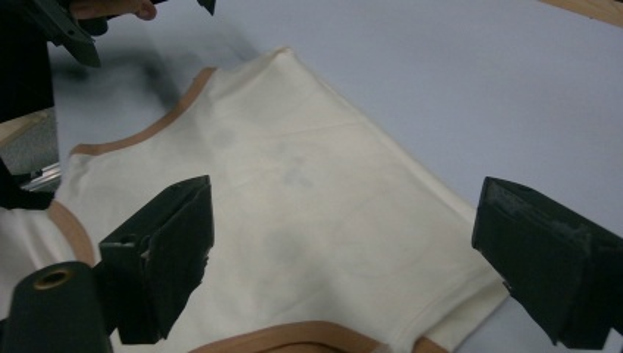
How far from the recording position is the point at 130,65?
0.359 meters

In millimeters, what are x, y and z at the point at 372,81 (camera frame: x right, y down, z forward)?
(55, -85, 287)

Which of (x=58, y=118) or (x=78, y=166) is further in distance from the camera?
(x=58, y=118)

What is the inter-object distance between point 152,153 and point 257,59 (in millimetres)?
146

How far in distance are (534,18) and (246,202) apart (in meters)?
0.344

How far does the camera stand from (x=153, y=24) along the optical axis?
421mm

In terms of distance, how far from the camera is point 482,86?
26.7 cm

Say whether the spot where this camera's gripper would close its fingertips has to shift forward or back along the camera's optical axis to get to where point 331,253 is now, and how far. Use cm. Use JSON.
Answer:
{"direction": "forward", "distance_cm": 7.6}

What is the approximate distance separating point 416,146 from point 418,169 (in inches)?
0.89

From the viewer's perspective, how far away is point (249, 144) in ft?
0.829

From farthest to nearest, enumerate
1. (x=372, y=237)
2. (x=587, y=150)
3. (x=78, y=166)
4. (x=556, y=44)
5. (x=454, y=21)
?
1. (x=454, y=21)
2. (x=556, y=44)
3. (x=78, y=166)
4. (x=587, y=150)
5. (x=372, y=237)

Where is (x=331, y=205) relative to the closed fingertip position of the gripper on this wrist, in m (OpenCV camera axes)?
(0.004, 0.012, 0.096)

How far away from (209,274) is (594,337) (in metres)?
0.173

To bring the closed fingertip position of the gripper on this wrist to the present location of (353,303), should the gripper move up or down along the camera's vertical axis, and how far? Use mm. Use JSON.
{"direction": "down", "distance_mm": 61}

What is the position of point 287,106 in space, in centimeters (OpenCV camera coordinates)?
(-2.1, -6.0, 27.6)

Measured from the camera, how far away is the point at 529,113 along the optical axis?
241 mm

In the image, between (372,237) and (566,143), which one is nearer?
(372,237)

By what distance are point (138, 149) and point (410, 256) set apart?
22.9 centimetres

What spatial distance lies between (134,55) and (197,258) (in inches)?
14.89

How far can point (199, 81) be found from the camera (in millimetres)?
306

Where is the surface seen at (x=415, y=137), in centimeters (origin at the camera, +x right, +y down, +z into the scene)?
(7.8, -2.9, 23.9)

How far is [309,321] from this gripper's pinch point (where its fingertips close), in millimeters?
88

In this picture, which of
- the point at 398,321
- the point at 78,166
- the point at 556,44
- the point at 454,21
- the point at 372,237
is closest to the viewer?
the point at 398,321

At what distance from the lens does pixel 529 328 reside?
15.4 centimetres

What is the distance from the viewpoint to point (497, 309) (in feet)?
0.524

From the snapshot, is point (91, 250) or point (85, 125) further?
point (85, 125)

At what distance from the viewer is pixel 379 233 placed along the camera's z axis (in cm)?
19.3
